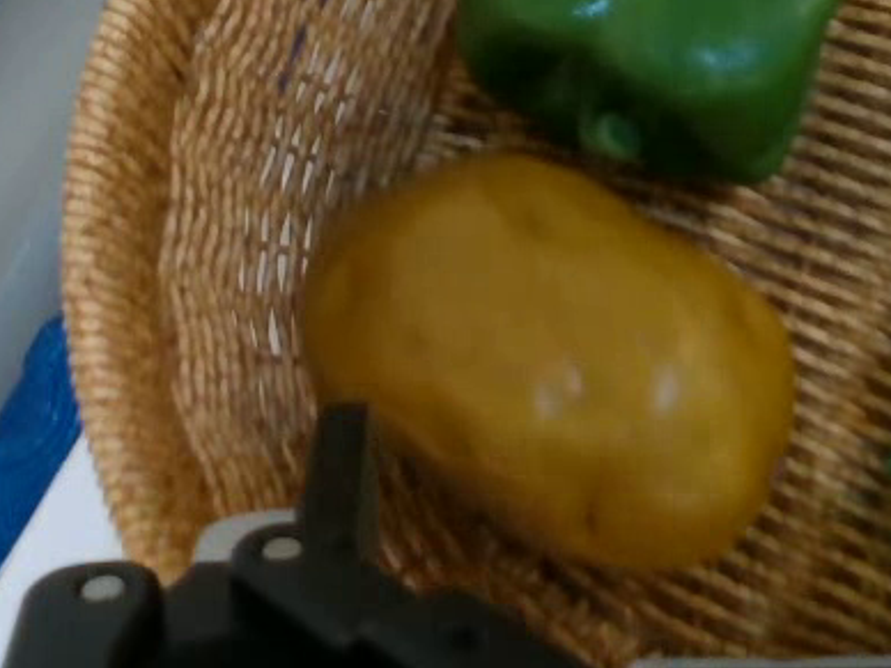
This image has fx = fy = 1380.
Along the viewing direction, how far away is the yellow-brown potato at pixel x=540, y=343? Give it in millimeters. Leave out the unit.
235
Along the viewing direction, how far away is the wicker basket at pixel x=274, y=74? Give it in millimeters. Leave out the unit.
279
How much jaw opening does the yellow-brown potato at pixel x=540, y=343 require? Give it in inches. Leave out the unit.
2.3
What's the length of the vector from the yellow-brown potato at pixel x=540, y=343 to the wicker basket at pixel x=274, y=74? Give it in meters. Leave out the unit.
0.083
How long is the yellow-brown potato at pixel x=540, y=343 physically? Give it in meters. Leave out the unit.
0.088
